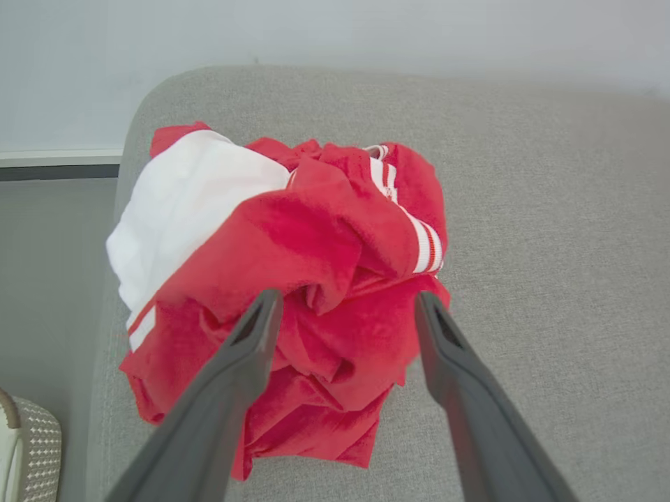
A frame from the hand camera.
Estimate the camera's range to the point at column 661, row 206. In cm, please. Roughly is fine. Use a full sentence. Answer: The picture puts the point at column 661, row 206 at a depth of 32 centimeters.
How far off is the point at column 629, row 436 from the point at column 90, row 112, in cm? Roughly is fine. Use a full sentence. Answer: Measured in 3D, the distance from the point at column 90, row 112 to the point at column 629, row 436 is 76 centimeters.
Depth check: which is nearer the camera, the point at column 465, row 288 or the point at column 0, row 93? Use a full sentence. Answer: When the point at column 465, row 288 and the point at column 0, row 93 are compared by distance to the camera, the closer is the point at column 465, row 288.
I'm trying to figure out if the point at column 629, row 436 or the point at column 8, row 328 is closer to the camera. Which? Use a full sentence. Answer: In this photo, of the point at column 629, row 436 and the point at column 8, row 328, the one closer to the camera is the point at column 629, row 436.
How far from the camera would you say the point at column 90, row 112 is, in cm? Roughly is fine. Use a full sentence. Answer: The picture puts the point at column 90, row 112 at a depth of 54 centimeters.
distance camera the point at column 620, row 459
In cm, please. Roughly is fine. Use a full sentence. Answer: The depth of the point at column 620, row 459 is 21 centimeters.
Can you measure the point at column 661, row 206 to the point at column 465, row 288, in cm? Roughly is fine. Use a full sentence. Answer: Going straight from the point at column 661, row 206 to the point at column 465, row 288 covers 26 centimeters.
